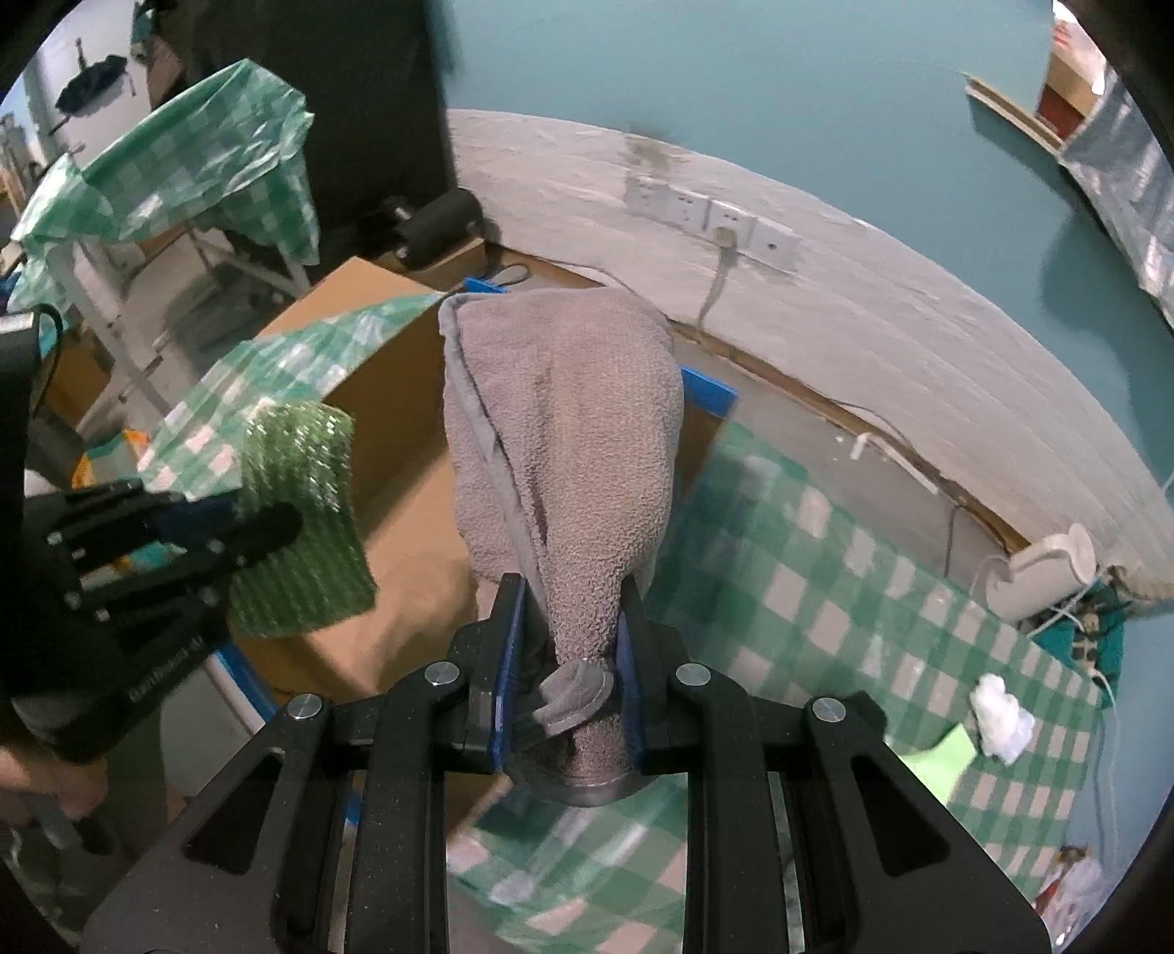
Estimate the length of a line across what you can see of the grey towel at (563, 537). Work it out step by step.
True size ≈ 5.7 cm
Edge pixels: (466, 542), (663, 532)
Size in pixels = √((663 - 466)² + (542 - 532)²) = 197 px
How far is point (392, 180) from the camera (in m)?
0.830
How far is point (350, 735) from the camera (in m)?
0.063
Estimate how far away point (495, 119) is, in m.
0.758
